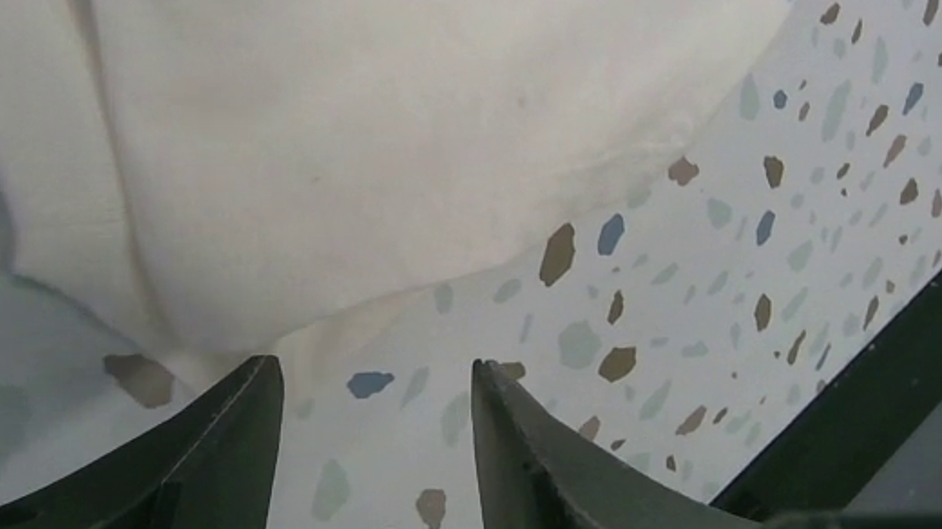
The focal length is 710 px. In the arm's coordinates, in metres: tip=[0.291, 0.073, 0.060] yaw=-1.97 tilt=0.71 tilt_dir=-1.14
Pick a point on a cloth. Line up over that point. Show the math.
Cloth: at (287, 73)
Spot straight below the gripper: (296, 301)
Gap right in the picture ≈ 0.004 m
Gap up in the picture ≈ 0.057 m
Picture right, in the arm's axes = (cos(yaw), sin(yaw)) = (cos(-1.97), sin(-1.97)) = (-0.389, -0.921)
Picture up, in the arm's axes = (-sin(yaw), cos(yaw)) = (0.921, -0.389)
Move = gap right × picture right + gap up × picture up = 0.004 × (-0.389, -0.921) + 0.057 × (0.921, -0.389) = (0.051, -0.026) m
New position = tip + move = (0.291, 0.073) + (0.051, -0.026) = (0.342, 0.047) m
Distance to move = √(0.051² + (-0.026)²) = 0.057 m
Lined up to begin with (within 0.02 m)? 0.057 ≥ 0.02, so no
